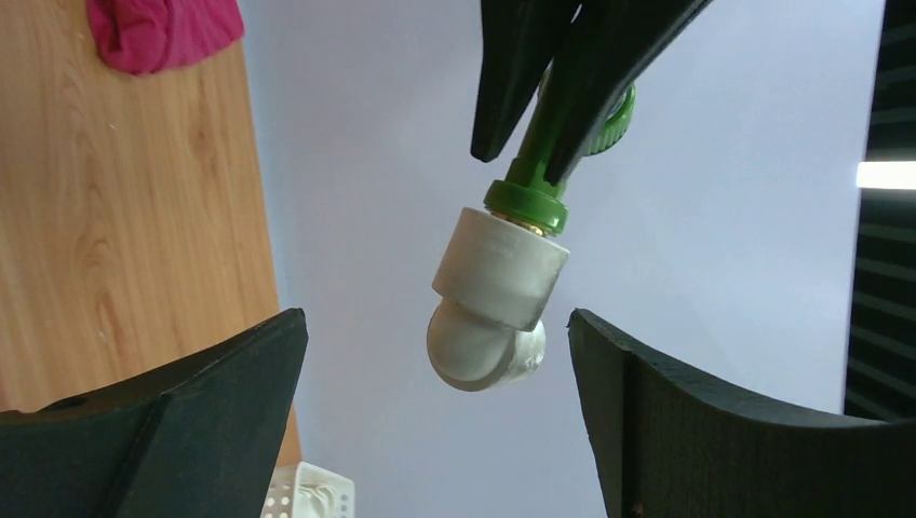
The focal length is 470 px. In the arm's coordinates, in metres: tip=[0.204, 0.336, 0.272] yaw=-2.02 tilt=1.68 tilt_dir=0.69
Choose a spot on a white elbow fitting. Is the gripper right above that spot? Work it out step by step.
White elbow fitting: at (500, 264)
Going straight down, the gripper lands at: (435, 317)
Gap right in the image ≈ -0.010 m (as if seen from straight overhead; perspective puts the point's pixel right of the landing spot)
Gap up in the image ≈ -0.018 m (as if seen from straight overhead; perspective puts the point's pixel above the landing spot)
Image right, in the arm's axes = (cos(yaw), sin(yaw)) = (cos(-2.02), sin(-2.02)) = (-0.434, -0.901)
Image up, in the arm's axes = (-sin(yaw), cos(yaw)) = (0.901, -0.434)
Move = gap right · image right + gap up · image up = -0.010 · (-0.434, -0.901) + (-0.018) · (0.901, -0.434) = (-0.012, 0.017) m
Target = tip + move = (0.204, 0.336) + (-0.012, 0.017) = (0.192, 0.353) m
Length of the move = √((-0.012)² + 0.017²) = 0.021 m
Lined up (within 0.02 m)? 0.021 ≥ 0.02, so no
